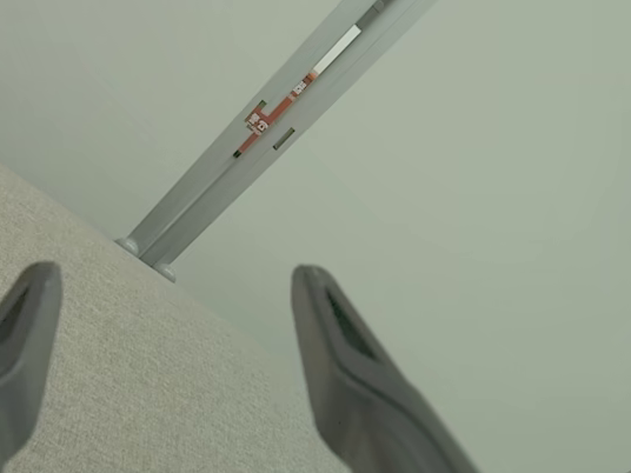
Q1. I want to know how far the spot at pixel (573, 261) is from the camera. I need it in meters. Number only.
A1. 0.943

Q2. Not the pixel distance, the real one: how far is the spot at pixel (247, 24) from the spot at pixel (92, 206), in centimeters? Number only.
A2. 30.0

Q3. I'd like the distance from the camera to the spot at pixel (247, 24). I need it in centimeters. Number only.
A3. 67.2

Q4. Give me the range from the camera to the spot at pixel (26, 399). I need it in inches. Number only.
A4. 3.0

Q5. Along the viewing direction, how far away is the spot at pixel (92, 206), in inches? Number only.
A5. 28.5

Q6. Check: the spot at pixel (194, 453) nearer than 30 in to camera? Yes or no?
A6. yes

